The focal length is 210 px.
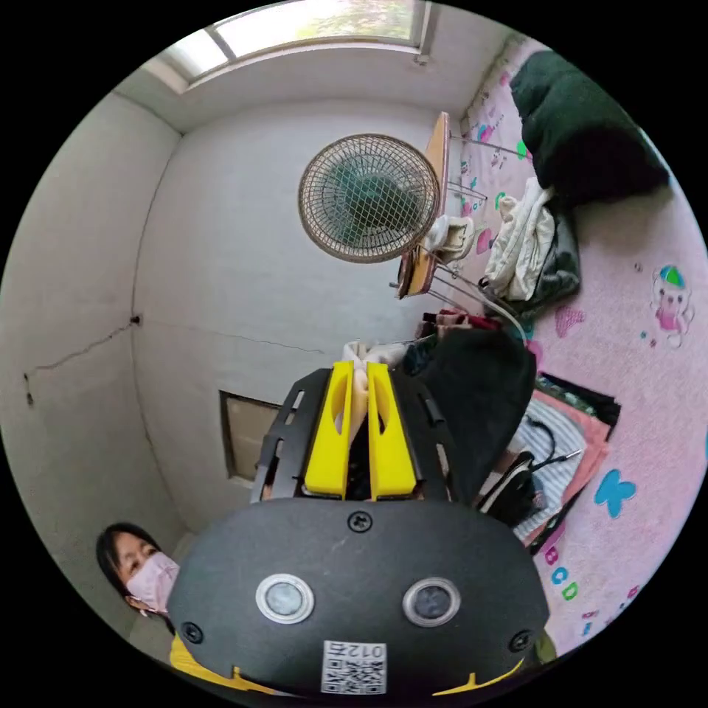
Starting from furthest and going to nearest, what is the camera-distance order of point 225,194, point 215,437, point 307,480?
1. point 215,437
2. point 225,194
3. point 307,480

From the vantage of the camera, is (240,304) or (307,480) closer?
(307,480)

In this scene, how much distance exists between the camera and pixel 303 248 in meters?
1.022

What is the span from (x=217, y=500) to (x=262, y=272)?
2.262 m

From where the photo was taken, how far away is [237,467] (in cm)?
146.9

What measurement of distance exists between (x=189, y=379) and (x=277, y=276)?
1.003 meters

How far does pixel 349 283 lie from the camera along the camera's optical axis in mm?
1087

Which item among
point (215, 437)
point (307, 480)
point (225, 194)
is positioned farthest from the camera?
point (215, 437)

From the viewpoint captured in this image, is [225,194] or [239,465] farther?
[239,465]

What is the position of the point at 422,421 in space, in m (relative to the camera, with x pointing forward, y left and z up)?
(0.079, -0.027, -0.025)

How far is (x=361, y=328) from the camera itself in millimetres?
1162

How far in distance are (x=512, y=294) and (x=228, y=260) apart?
54.95 inches

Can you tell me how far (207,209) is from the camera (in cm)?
92.3

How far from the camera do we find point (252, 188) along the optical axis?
2.967ft

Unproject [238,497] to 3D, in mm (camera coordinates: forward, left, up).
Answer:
(1561, 1136, -1338)

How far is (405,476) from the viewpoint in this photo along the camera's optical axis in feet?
0.197

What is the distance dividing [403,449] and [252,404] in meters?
1.408

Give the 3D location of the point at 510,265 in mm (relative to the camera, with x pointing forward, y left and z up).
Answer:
(438, -429, 261)

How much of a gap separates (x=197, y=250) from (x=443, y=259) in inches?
56.29

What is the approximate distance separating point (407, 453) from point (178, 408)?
6.375 feet

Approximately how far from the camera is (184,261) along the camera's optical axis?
3.297ft

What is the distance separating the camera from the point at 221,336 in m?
1.133

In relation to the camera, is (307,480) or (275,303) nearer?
(307,480)
